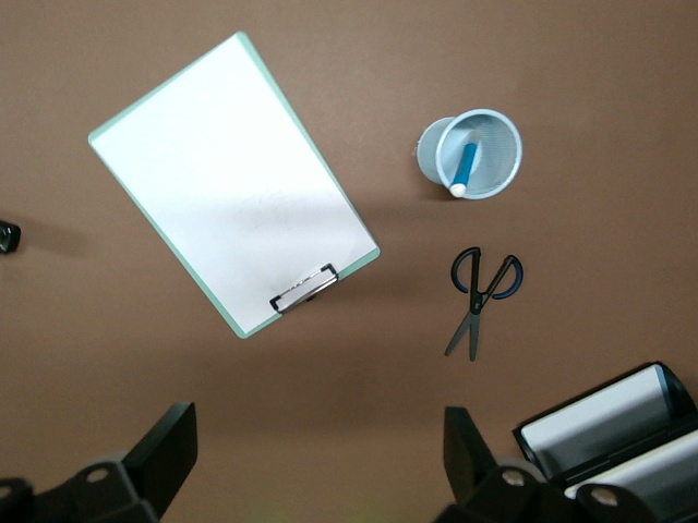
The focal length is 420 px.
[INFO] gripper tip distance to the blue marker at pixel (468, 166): 353 millimetres.
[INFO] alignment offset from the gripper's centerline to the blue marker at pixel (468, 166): 137 millimetres to the right and 129 millimetres up.
